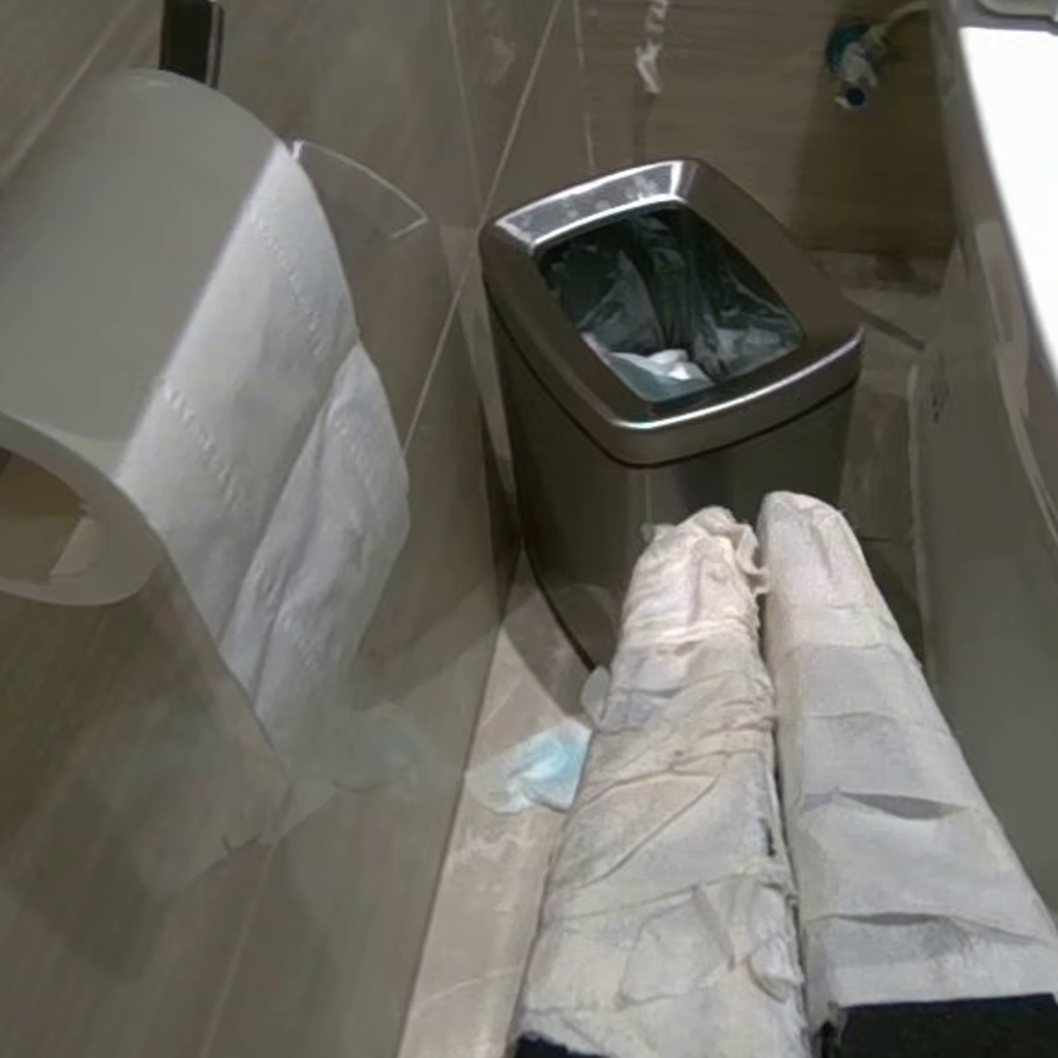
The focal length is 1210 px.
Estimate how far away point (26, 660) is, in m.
0.347
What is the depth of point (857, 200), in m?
1.166
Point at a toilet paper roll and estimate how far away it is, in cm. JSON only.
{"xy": [126, 340], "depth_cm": 22.6}
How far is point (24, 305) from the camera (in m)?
0.220
